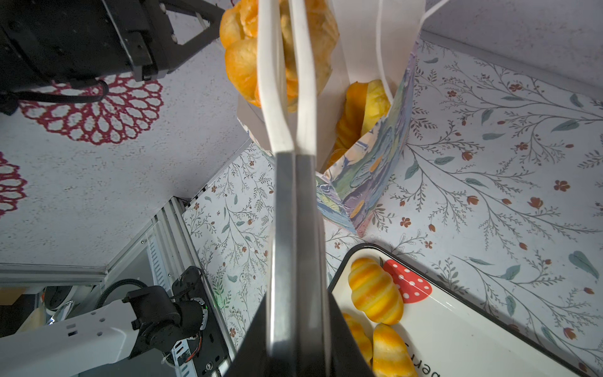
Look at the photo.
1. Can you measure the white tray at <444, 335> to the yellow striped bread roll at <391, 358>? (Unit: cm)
8.3
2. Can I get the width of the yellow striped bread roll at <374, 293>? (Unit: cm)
6.6
